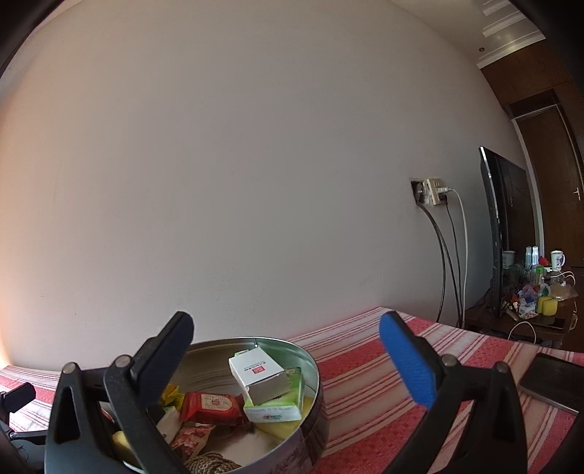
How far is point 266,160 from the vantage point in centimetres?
43.3

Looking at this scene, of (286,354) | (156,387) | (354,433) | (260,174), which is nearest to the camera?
(156,387)

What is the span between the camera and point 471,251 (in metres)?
0.653

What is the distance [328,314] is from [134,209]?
45.8 cm

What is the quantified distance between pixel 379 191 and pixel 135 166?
56.6cm

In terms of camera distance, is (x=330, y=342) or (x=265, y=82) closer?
(x=330, y=342)

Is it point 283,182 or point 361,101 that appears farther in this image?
point 361,101

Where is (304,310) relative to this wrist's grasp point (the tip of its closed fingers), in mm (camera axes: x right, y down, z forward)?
(36, 91, 321)

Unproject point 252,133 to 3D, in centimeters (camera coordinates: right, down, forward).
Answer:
(-7.2, -24.5, 42.4)

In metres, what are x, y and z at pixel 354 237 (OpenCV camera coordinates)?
(0.153, -0.027, 0.488)

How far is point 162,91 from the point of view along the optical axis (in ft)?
1.186

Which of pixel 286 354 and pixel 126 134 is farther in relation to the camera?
pixel 126 134

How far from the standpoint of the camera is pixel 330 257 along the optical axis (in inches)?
18.51

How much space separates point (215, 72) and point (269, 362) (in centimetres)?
60.1

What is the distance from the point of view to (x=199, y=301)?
0.390m

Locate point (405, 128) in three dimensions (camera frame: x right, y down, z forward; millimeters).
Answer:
(382, -390, 564)

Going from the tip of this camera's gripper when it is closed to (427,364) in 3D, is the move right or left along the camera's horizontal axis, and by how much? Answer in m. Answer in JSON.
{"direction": "right", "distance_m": 0.050}

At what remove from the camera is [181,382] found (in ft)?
0.914

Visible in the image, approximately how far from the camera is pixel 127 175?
34.8cm

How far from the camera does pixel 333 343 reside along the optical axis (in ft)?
1.234

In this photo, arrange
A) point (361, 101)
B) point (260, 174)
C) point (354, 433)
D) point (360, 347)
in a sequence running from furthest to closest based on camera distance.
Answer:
point (361, 101)
point (260, 174)
point (360, 347)
point (354, 433)

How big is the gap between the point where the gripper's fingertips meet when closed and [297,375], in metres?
0.132

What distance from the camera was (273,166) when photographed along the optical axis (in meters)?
0.437

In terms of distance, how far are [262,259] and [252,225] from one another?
67 mm

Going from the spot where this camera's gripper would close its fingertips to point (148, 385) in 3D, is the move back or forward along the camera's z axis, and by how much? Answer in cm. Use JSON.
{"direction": "back", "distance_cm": 7.1}

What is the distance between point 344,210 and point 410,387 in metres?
0.447

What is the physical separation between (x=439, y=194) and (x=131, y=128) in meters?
0.868
